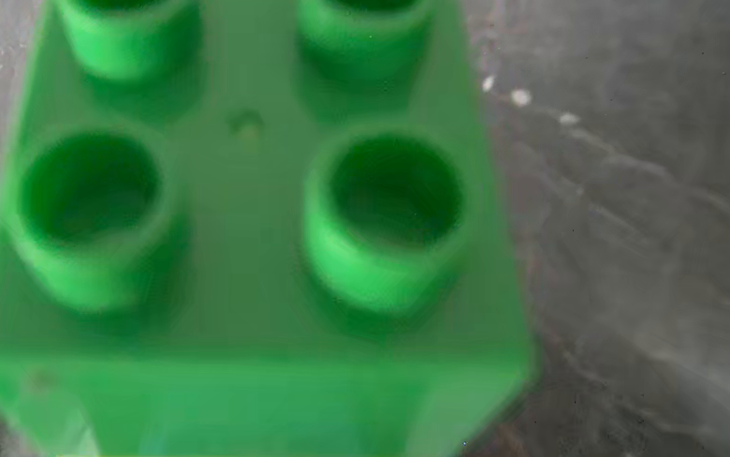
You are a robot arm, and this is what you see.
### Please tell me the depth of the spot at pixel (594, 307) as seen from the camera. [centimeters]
10.0

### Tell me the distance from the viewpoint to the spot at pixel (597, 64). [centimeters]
10.3

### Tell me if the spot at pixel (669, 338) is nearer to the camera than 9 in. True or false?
True.

